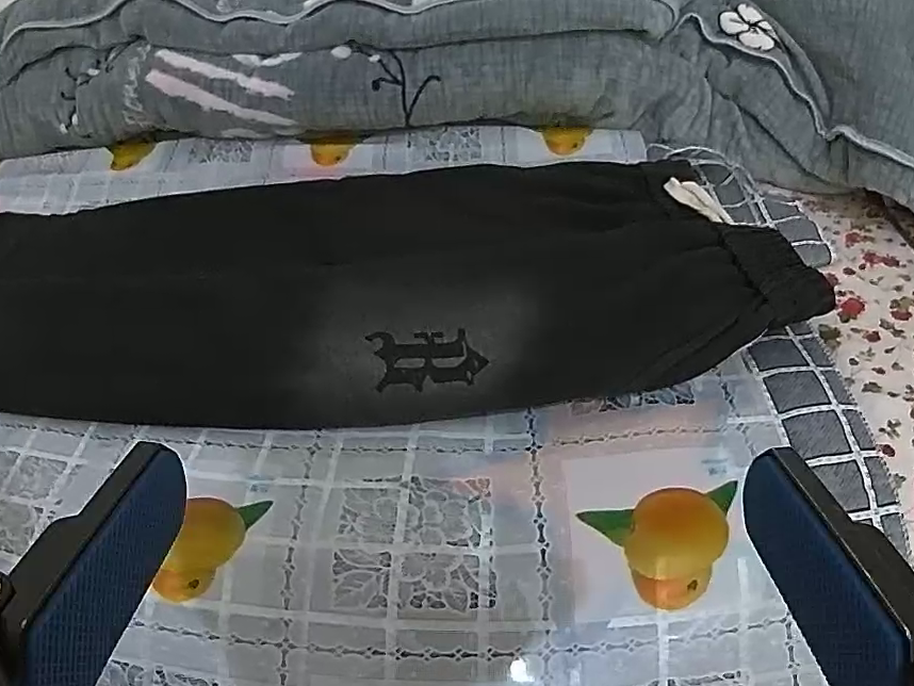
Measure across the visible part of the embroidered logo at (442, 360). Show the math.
Physical span ≈ 6.2 cm
Endpoints: (380, 362), (487, 359)
Apparent span = √((487 - 380)² + (362 - 359)²) = 107 px
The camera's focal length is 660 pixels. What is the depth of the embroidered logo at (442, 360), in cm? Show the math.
Depth = focal length × physical span / apparent span = 660 × 6.2 / 107 = 38.2 cm
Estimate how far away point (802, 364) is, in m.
0.387
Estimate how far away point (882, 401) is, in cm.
35.1
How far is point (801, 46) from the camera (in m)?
0.607
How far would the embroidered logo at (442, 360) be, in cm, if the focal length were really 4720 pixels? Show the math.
Depth = focal length × physical span / apparent span = 4720 × 6.2 / 107 = 273.5 cm
